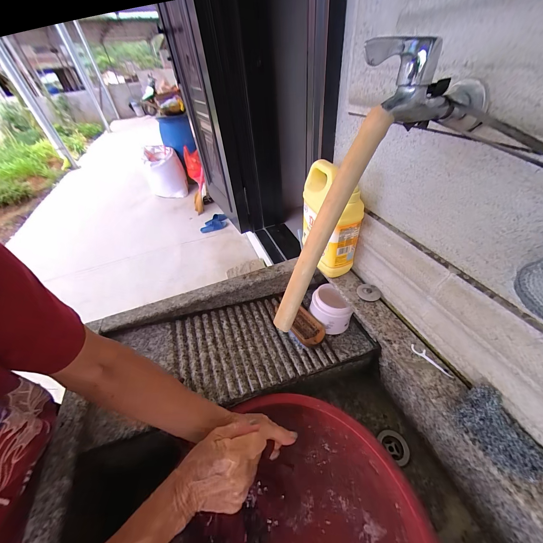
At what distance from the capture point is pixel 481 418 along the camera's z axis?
0.978ft

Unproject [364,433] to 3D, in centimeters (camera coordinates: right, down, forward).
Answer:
(15.6, 27.0, 39.0)

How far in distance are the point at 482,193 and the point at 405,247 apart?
0.13 meters

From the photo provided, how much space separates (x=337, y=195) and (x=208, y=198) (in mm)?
2477

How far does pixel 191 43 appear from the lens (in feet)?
3.67

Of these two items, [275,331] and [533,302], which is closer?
[533,302]

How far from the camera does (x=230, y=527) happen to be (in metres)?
0.35

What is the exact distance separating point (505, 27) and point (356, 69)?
0.624 feet

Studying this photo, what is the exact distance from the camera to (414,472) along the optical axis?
438 mm

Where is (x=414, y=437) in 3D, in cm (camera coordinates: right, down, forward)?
(29.1, 33.7, 47.8)

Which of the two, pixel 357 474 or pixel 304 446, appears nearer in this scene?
pixel 357 474

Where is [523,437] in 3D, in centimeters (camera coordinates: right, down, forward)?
(30.2, 19.9, 28.0)

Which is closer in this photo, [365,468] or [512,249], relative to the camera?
[512,249]

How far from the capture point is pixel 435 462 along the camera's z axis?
44.7cm

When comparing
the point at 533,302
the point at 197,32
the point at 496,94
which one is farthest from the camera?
the point at 197,32

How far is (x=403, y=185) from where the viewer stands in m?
0.36

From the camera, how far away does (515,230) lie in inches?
9.77

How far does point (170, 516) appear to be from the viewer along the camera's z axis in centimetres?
24.3

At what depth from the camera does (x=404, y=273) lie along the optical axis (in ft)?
1.28

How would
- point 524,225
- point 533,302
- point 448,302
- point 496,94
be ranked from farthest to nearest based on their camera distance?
point 448,302 > point 524,225 > point 496,94 > point 533,302

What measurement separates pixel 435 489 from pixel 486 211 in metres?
0.49

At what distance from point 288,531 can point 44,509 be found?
0.33 meters

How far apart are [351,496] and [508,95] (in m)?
0.53
